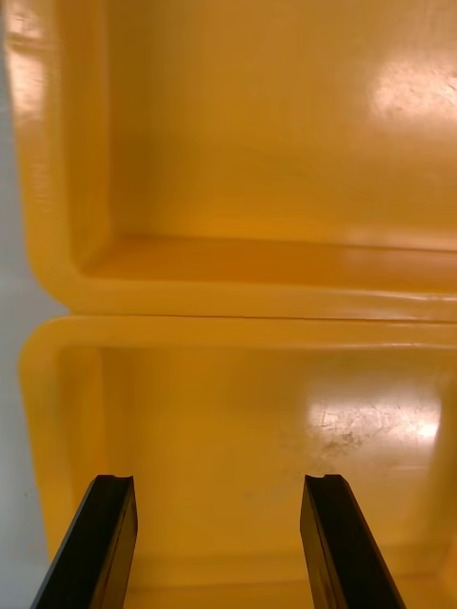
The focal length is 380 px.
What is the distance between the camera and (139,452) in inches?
10.39

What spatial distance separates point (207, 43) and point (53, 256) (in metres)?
0.13

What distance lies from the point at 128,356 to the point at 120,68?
0.514 feet

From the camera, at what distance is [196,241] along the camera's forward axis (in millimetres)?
211

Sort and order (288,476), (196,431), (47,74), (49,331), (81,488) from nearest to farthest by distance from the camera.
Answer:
1. (47,74)
2. (49,331)
3. (81,488)
4. (196,431)
5. (288,476)

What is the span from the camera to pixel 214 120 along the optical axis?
0.626 feet

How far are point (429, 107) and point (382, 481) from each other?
10.57 inches

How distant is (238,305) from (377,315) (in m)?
0.06

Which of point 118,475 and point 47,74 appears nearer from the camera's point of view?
point 47,74

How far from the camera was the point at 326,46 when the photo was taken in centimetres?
18.3

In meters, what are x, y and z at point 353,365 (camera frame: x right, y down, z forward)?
(0.091, 0.042, 0.255)

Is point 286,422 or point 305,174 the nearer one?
point 305,174

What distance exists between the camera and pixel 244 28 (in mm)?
177

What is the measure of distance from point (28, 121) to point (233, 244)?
0.379ft

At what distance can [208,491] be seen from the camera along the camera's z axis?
28.4 centimetres

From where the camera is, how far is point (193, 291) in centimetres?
15.6

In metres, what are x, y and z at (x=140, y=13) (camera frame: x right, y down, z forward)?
(-0.037, -0.134, 0.171)

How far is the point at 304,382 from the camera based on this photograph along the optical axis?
0.839 feet

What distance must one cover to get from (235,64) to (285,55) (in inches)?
0.98

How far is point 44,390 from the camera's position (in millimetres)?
163

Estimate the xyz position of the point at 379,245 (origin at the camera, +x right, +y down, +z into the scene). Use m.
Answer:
(0.095, -0.035, 0.224)

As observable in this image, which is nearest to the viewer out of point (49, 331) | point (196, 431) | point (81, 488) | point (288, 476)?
point (49, 331)
